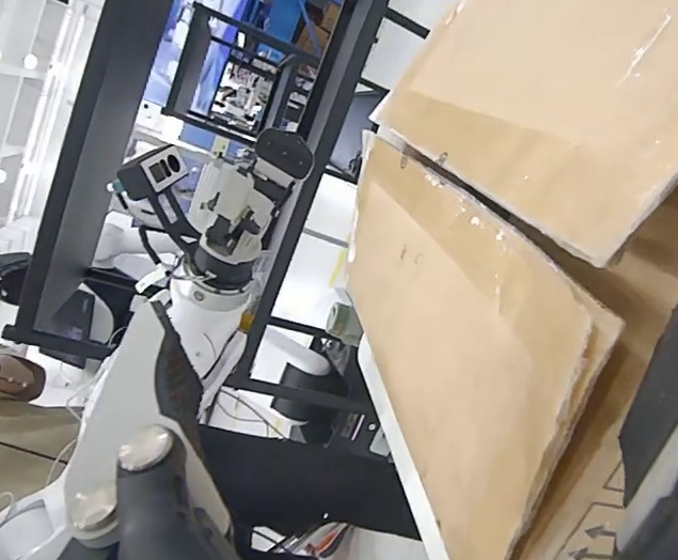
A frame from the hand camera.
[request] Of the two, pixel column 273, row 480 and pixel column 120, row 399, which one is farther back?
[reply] Pixel column 273, row 480
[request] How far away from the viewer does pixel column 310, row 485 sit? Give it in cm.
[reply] 100.3 cm
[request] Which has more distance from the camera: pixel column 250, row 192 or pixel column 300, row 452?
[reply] Pixel column 300, row 452
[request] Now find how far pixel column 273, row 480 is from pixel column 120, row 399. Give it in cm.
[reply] 93.8 cm
